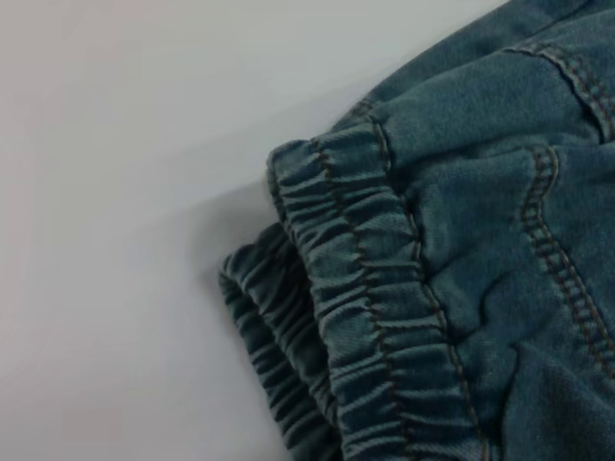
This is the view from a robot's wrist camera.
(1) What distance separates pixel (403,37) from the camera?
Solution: 25.6 cm
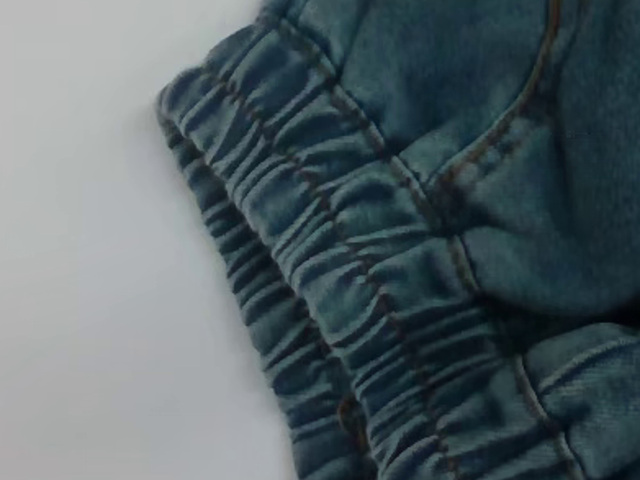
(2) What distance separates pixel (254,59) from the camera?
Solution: 26.3 cm
